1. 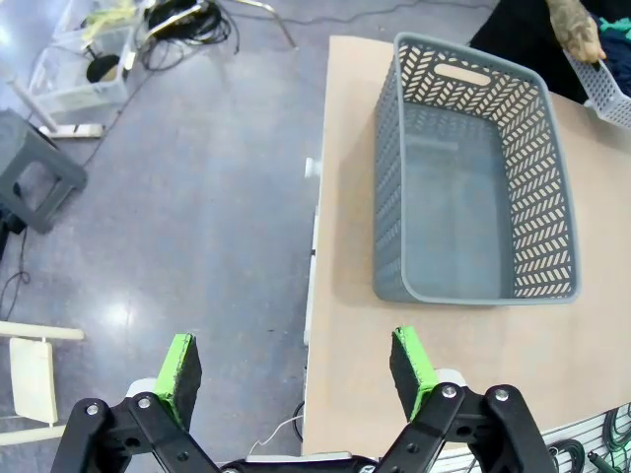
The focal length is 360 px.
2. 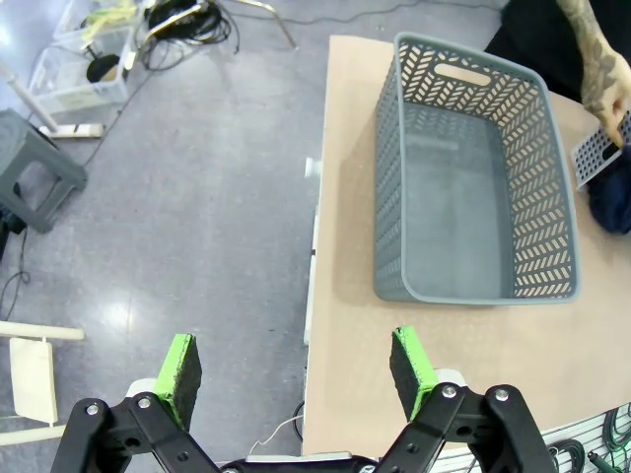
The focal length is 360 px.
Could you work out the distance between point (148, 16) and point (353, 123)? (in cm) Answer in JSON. {"estimate_cm": 172}
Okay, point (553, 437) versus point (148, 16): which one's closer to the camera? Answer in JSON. {"estimate": "point (553, 437)"}
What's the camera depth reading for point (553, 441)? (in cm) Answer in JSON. {"estimate_cm": 53}
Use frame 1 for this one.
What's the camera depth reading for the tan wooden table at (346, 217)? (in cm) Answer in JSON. {"estimate_cm": 43}
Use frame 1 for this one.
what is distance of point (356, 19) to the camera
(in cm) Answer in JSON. {"estimate_cm": 164}
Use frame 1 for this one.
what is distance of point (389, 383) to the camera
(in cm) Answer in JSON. {"estimate_cm": 39}
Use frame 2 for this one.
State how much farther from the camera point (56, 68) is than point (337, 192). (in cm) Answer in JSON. {"estimate_cm": 95}
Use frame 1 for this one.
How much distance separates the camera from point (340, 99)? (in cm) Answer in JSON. {"estimate_cm": 48}
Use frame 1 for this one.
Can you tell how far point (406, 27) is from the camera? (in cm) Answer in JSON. {"estimate_cm": 169}
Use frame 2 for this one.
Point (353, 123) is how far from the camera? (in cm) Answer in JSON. {"estimate_cm": 47}
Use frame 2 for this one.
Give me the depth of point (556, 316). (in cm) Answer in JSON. {"estimate_cm": 43}
